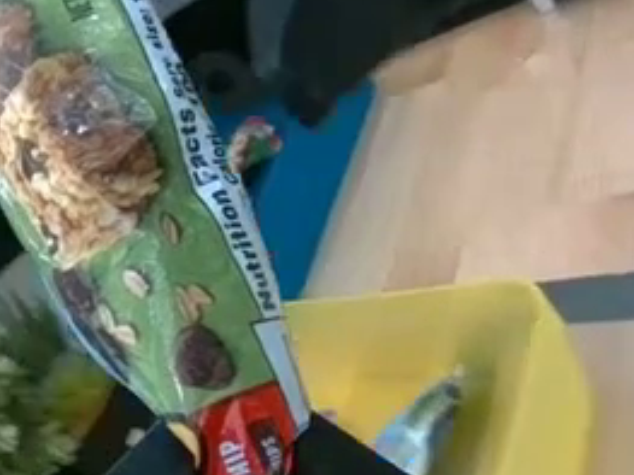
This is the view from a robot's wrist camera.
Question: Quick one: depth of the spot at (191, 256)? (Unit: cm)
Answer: ~8.8 centimetres

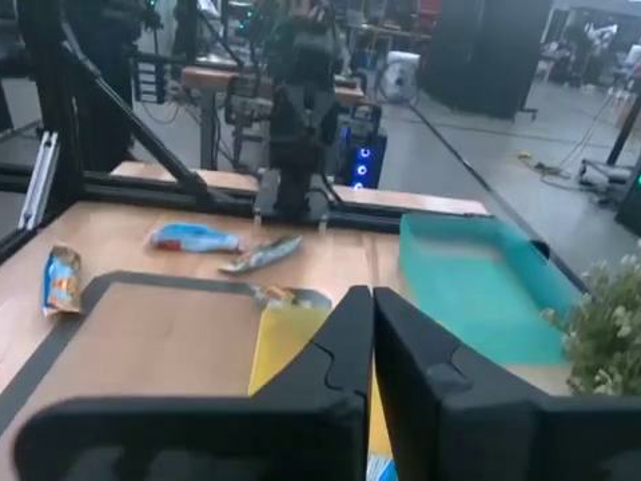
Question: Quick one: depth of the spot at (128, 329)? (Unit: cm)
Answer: ~47.8 centimetres

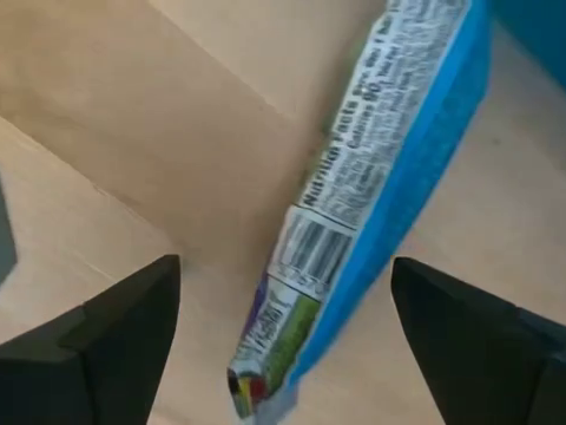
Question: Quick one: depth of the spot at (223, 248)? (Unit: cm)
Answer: ~12.2 centimetres

